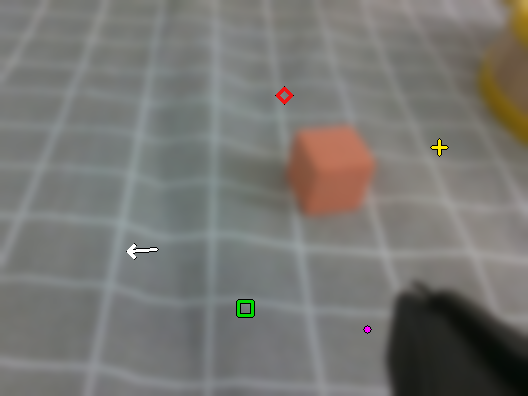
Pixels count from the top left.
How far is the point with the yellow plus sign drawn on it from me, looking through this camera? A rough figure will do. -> about 354 mm
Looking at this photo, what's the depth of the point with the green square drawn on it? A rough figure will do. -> about 233 mm
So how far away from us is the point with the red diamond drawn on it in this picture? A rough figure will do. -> about 370 mm
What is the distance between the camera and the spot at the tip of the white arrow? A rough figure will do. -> about 244 mm
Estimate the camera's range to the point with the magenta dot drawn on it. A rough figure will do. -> about 238 mm
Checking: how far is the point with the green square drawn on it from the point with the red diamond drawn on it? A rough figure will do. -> about 189 mm
